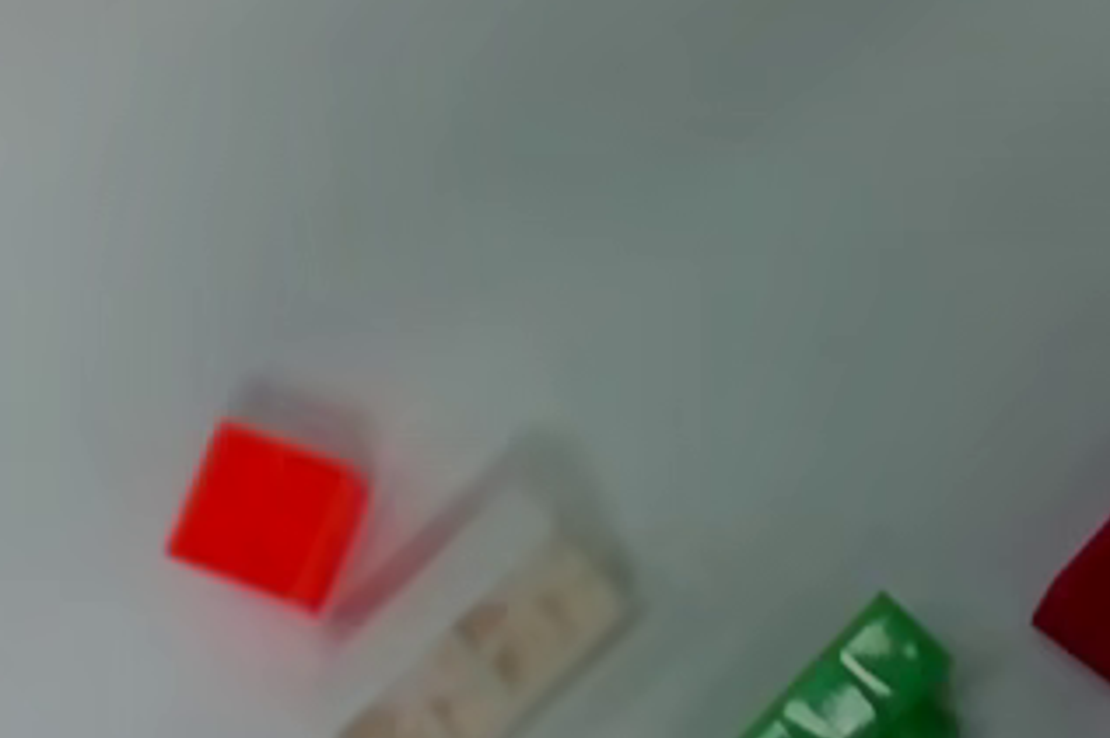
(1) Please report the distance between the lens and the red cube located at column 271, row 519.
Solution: 0.22 meters.
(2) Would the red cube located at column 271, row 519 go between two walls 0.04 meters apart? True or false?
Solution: true
